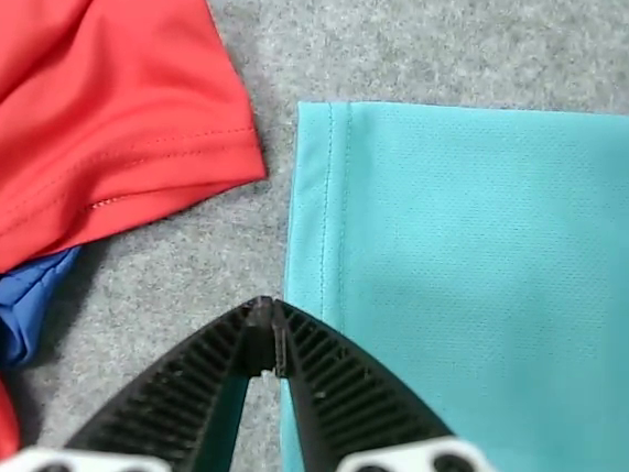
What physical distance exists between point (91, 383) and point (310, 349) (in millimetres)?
104

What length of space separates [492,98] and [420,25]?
39mm

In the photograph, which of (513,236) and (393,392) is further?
(513,236)

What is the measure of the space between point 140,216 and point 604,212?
158 mm

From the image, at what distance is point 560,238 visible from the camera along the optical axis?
174 mm

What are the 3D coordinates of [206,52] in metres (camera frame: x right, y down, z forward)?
(-0.037, -0.063, 0.169)

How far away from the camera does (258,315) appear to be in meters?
0.124

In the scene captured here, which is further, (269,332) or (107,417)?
(269,332)

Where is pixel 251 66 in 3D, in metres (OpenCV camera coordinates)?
(-0.024, -0.065, 0.191)

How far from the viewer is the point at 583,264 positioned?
0.566 feet

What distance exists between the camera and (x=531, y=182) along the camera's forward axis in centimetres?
17.8

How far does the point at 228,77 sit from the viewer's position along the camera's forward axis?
16.9 centimetres

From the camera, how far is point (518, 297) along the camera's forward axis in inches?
6.77

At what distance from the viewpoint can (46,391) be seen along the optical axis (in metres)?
0.176

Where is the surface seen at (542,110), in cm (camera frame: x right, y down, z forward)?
(8.0, -4.4, 18.1)

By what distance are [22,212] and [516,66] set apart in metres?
0.178

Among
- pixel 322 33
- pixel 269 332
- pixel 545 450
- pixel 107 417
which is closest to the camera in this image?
pixel 107 417

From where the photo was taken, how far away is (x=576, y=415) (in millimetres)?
165

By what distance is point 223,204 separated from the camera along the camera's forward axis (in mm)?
183

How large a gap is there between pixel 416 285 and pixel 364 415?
3.52 inches

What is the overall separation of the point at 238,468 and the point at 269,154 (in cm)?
10.9

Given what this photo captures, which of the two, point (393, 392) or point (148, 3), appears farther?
point (148, 3)

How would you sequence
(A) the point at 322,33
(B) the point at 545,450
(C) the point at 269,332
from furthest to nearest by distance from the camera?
(A) the point at 322,33 > (B) the point at 545,450 > (C) the point at 269,332
